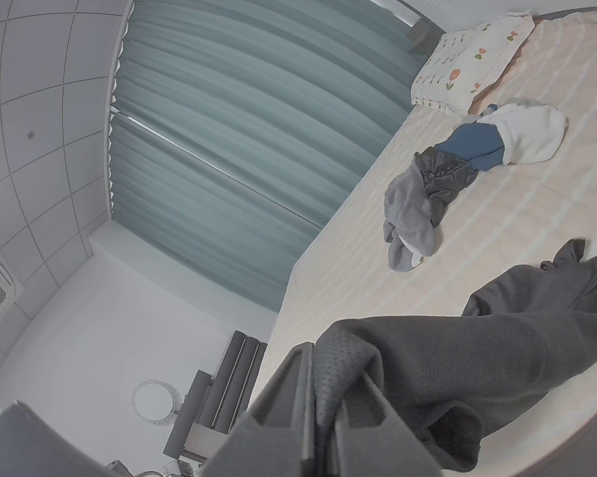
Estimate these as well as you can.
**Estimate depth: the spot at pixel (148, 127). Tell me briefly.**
I'd say 1.72 m.

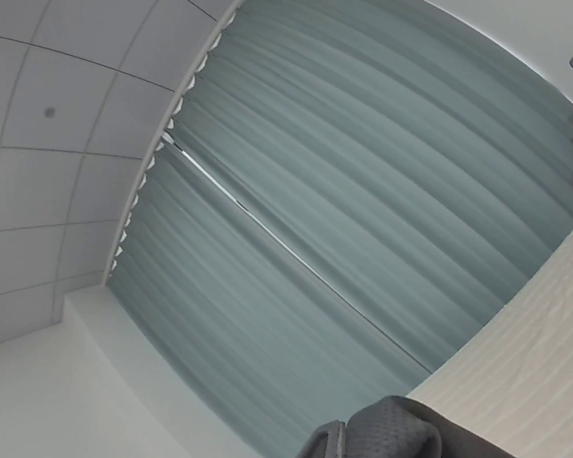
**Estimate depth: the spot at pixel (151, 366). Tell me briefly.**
I'd say 2.41 m.

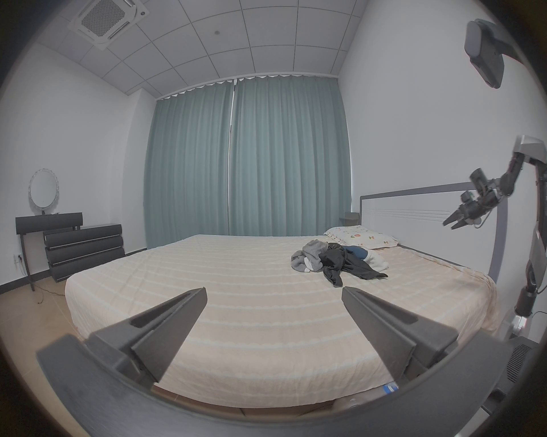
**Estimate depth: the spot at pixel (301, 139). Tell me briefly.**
I'd say 1.87 m.

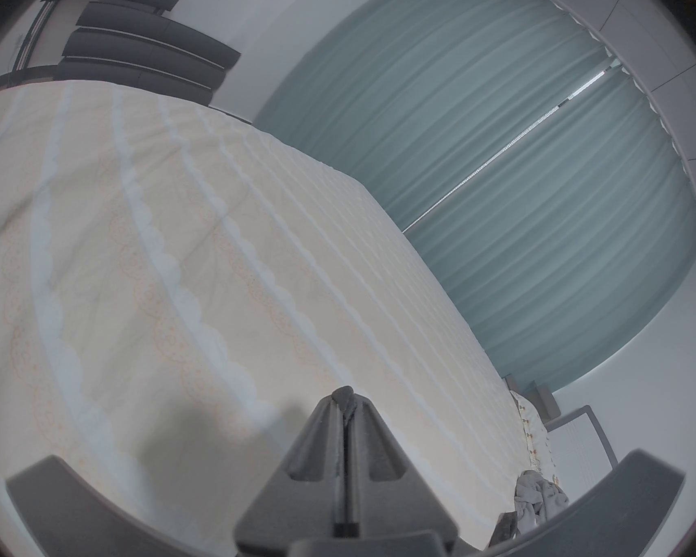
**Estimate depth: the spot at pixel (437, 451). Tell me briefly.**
I'd say 0.19 m.

